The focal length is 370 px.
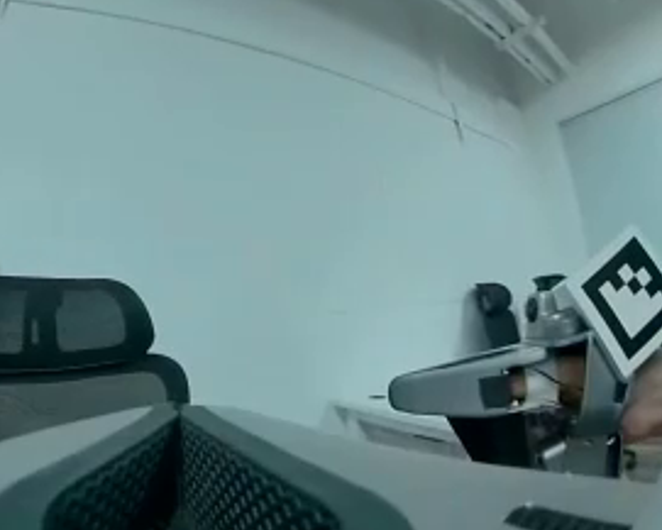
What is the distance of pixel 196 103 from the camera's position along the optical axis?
3.953ft

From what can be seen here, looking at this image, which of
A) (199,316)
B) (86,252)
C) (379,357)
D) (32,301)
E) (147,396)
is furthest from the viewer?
(379,357)

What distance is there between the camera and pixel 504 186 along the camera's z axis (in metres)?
2.74

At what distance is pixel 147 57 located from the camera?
3.603 feet

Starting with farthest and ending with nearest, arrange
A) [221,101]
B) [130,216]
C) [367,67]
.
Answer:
[367,67]
[221,101]
[130,216]

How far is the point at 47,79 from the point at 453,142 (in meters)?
2.25

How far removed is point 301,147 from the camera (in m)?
1.50

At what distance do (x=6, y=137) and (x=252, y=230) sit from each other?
87.5 cm

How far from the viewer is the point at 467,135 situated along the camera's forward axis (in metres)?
2.54

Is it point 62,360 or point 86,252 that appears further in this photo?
point 86,252

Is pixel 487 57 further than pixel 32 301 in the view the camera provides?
Yes

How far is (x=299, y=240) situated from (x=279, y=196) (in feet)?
0.59

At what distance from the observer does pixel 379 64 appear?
6.698 feet

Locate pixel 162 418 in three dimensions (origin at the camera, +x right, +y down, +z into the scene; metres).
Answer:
(-0.044, 0.044, 0.092)

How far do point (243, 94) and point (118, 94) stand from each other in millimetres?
509

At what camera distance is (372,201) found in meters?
1.73

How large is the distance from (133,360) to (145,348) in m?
0.04

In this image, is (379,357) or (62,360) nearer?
(62,360)

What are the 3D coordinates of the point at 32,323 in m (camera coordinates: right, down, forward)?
(-0.480, 0.113, 0.475)

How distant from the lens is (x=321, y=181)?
1.54 metres

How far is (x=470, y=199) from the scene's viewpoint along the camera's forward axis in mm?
2345

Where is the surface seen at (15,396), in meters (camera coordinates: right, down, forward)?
(-0.457, 0.225, 0.411)

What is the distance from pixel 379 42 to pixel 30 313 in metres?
2.32
